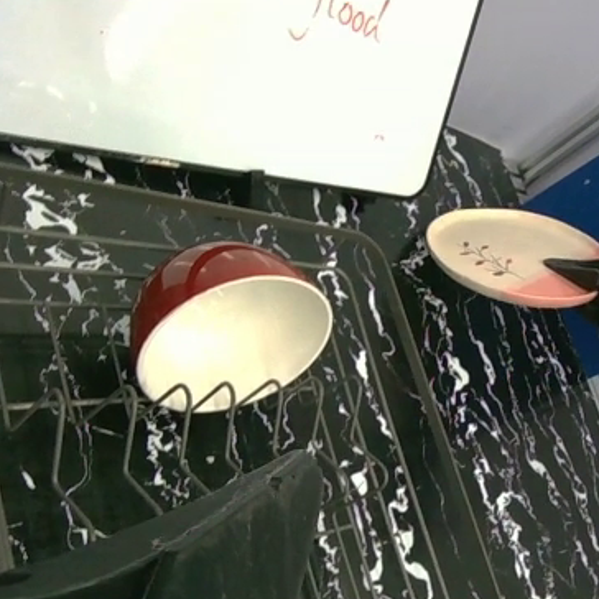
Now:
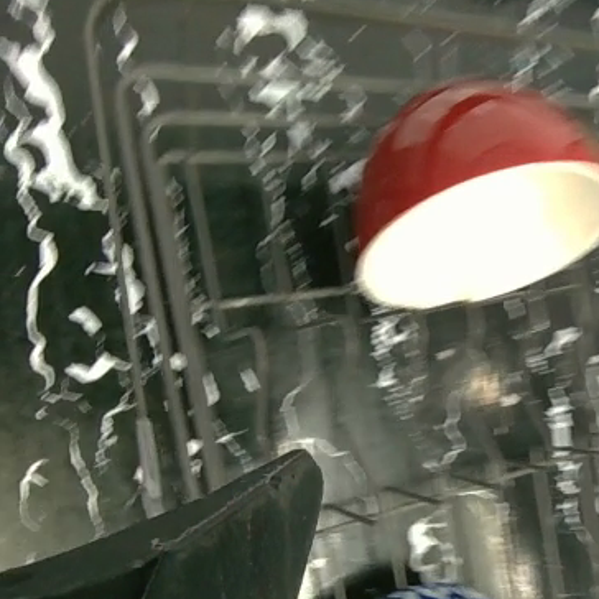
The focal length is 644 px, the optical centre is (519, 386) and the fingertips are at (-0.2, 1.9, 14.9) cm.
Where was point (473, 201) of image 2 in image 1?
[227, 314]
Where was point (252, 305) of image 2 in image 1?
[36, 408]
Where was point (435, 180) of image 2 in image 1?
[196, 290]
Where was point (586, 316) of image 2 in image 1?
[332, 431]
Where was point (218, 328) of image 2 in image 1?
[3, 430]
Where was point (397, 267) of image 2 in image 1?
[167, 363]
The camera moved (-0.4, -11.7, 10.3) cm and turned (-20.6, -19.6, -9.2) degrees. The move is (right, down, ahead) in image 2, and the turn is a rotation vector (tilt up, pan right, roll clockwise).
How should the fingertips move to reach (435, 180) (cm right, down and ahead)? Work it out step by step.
Same point in image 1: (196, 290)
Lens distortion: small
Corrected for the turn = (196, 290) rotated by (20.6, 19.6, 9.2) degrees = (454, 15)
Parallax in y = 15 - 180 = -165 px
Pixels from centre = 15 - 386 = -371 px
Depth = (focal length × move down - pixels from centre × move ahead) / parallax = (644 × (-11.7) - (-371) × 10.3) / (-165) = (-7534.8 - (-3821.3)) / (-165) = -3713.5 / (-165) = 22.5 cm
Right of the camera = (x - centre x) × depth / focal length = (435 - 519) × 22.5 / 644 = -2.9 cm
Down from the camera = (y - centre y) × depth / focal length = (180 - 386) × 22.5 / 644 = -7.2 cm
Offset = (right, down, depth) - fingertips = (-2.9, -7.2, 22.5) - (-0.2, 1.9, 14.9) = (-2.7, -9.1, 7.6) cm
Would closing now pinch that exact spot? no
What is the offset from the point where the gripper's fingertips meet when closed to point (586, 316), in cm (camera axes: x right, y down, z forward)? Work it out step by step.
Same point in image 1: (332, 431)
Lens distortion: small
Corrected for the turn = (332, 431) rotated by (20.6, 19.6, 9.2) degrees = (570, 182)
Parallax in y = 182 - 316 = -134 px
Pixels from centre = 182 - 386 = -204 px
Depth = (focal length × move down - pixels from centre × move ahead) / parallax = (644 × (-11.7) - (-204) × 10.3) / (-134) = (-7534.8 - (-2101.2)) / (-134) = -5433.6 / (-134) = 40.5 cm
Right of the camera = (x - centre x) × depth / focal length = (586 - 519) × 40.5 / 644 = 4.2 cm
Down from the camera = (y - centre y) × depth / focal length = (316 - 386) × 40.5 / 644 = -4.4 cm
Offset = (right, down, depth) - fingertips = (4.2, -4.4, 40.5) - (-0.2, 1.9, 14.9) = (4.4, -6.3, 25.6) cm
Would closing now pinch that exact spot? no
